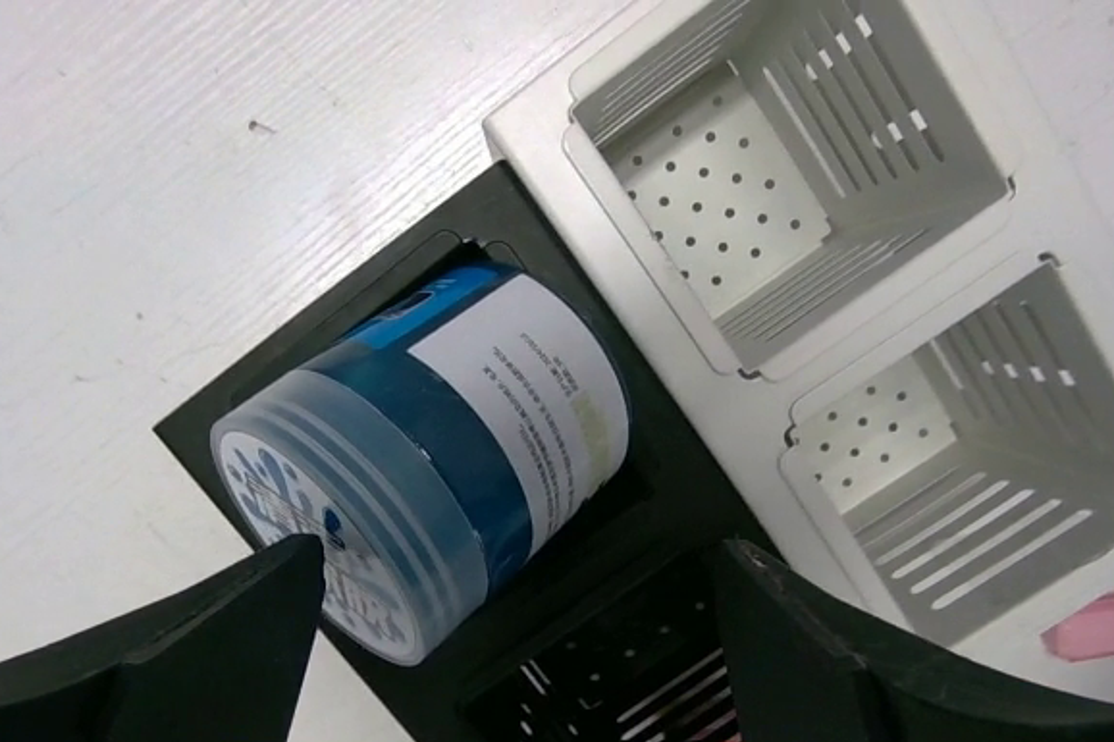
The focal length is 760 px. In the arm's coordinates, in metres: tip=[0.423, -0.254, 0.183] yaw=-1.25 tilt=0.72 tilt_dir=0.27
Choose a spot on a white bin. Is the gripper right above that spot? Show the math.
White bin: pixel (777, 149)
Where the gripper would land: (515, 554)
Error right in the picture ≈ 0.097 m
Error up in the picture ≈ 0.113 m
Picture right, in the arm's axes = (cos(yaw), sin(yaw)) = (cos(-1.25), sin(-1.25)) = (0.315, -0.949)
Picture up, in the arm's axes = (-sin(yaw), cos(yaw)) = (0.949, 0.315)
Move = error right * picture right + error up * picture up = 0.097 * (0.315, -0.949) + 0.113 * (0.949, 0.315) = (0.138, -0.056) m
Goal = tip + move = (0.423, -0.254) + (0.138, -0.056) = (0.561, -0.310) m
Length of the move = sqrt(0.138^2 + (-0.056)^2) = 0.149 m
Lined up (within 0.02 m)? 0.149 >= 0.02, so no
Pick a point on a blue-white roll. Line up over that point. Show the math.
Blue-white roll: pixel (451, 432)
Where the gripper would land: (515, 554)
Error right in the picture ≈ -0.012 m
Error up in the picture ≈ 0.025 m
Picture right, in the arm's axes = (cos(yaw), sin(yaw)) = (cos(-1.25), sin(-1.25)) = (0.315, -0.949)
Picture up, in the arm's axes = (-sin(yaw), cos(yaw)) = (0.949, 0.315)
Move = error right * picture right + error up * picture up = -0.012 * (0.315, -0.949) + 0.025 * (0.949, 0.315) = (0.020, 0.019) m
Goal = tip + move = (0.423, -0.254) + (0.020, 0.019) = (0.443, -0.235) m
Length of the move = sqrt(0.020^2 + 0.019^2) = 0.028 m
Already lined up (within 0.02 m)? 0.028 >= 0.02, so no
